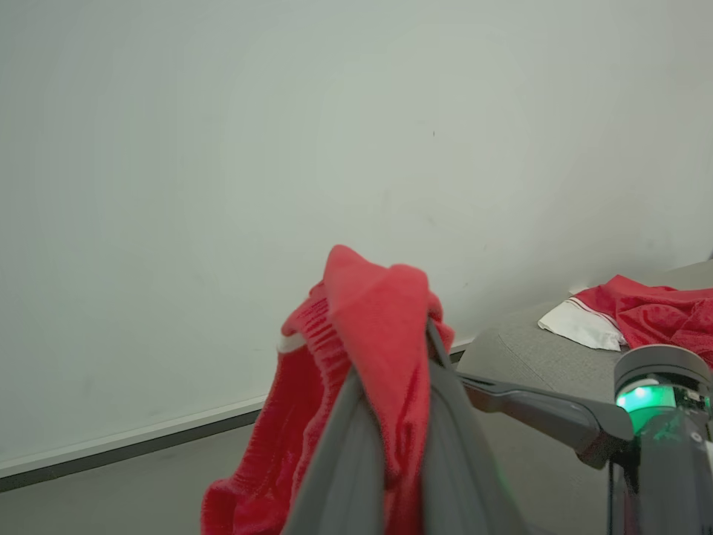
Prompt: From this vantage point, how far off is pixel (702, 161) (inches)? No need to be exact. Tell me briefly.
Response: The estimated depth of pixel (702, 161) from the camera is 39 in.

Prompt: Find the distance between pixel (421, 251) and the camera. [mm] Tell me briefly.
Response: In camera coordinates, pixel (421, 251) has a depth of 765 mm.

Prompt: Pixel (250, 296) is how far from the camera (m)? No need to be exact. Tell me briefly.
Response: From the lens, pixel (250, 296) is about 0.67 m away.

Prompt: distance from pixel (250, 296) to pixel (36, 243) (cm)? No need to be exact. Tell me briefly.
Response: The straight-line distance between pixel (250, 296) and pixel (36, 243) is 30 cm.

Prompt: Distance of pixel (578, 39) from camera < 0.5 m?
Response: no

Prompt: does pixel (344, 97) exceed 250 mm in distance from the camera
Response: yes

